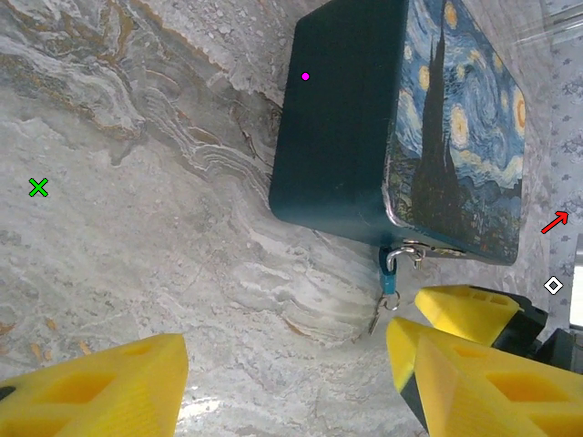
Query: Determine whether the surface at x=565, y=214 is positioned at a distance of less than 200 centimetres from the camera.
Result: yes
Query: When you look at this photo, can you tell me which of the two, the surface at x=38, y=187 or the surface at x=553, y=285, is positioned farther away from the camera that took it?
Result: the surface at x=553, y=285
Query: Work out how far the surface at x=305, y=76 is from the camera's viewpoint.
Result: Depth: 18.7 centimetres.
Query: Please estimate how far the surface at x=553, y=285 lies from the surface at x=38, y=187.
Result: My estimate is 79.4 centimetres.
